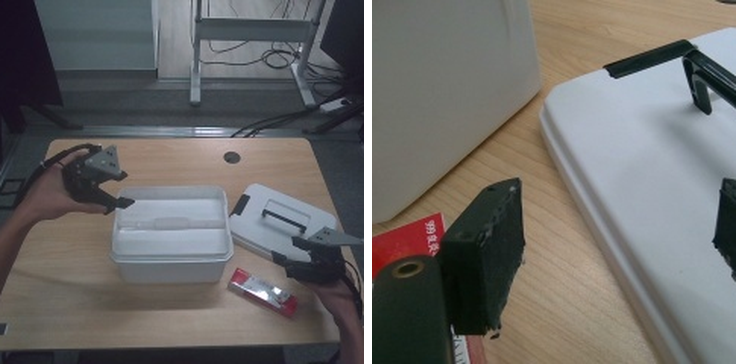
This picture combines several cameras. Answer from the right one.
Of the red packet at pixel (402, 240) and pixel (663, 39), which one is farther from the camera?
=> Pixel (663, 39) sits farther back.
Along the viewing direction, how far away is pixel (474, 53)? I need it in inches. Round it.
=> The camera is 7 in from pixel (474, 53).
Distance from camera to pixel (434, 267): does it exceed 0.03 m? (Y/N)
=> Y
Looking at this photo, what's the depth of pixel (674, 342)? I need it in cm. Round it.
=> It's 12 cm away.
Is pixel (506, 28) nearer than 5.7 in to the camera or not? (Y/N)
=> N
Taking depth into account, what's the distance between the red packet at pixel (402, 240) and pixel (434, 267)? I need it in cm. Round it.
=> They're about 11 cm apart.
